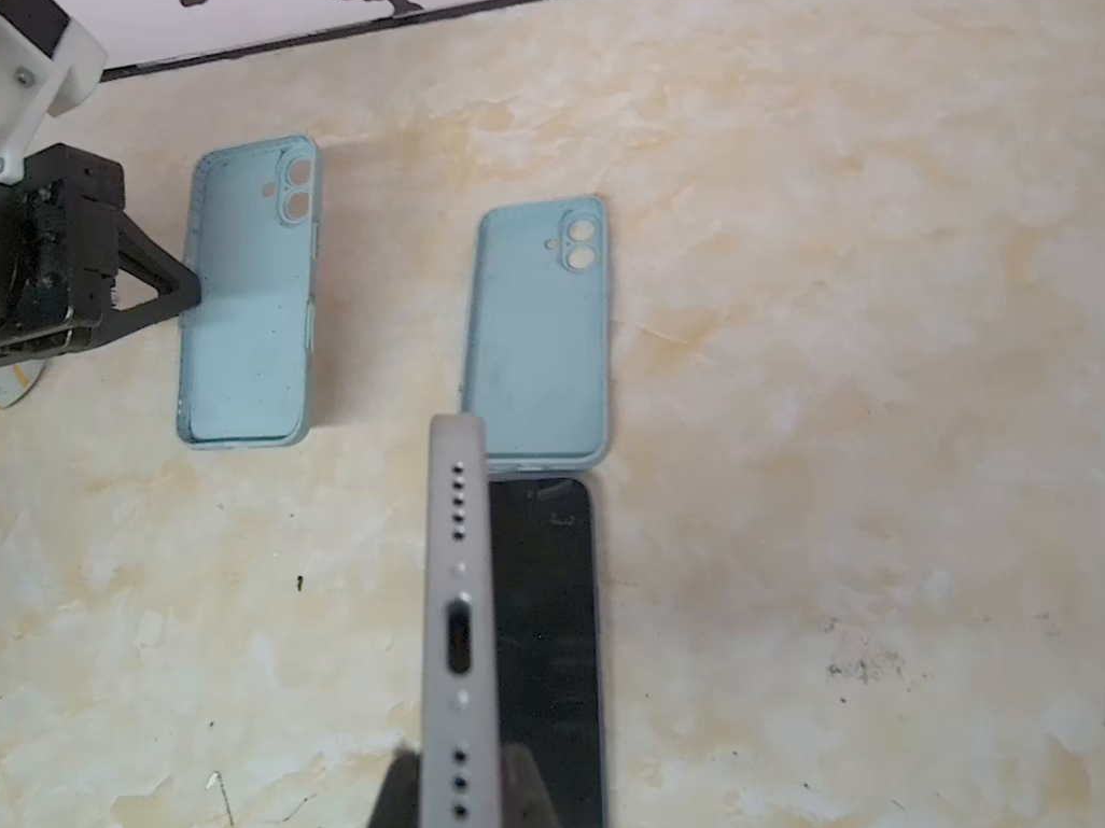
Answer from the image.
**If you stretched a string from the empty blue case at x=249, y=321 straight to the pale phone at x=461, y=546, how long would it be in m? Answer in a sentence.**
The 3D distance between the empty blue case and the pale phone comes to 0.295 meters.

**closest to cam between the pale phone and the empty blue case? Answer in a sentence.**
Comparing how far the pale phone and the empty blue case are from the camera, the nearer is the pale phone.

**How long is the empty blue case in m? Answer in a sentence.**
The span of the empty blue case along its longest direction is 0.149 meters.

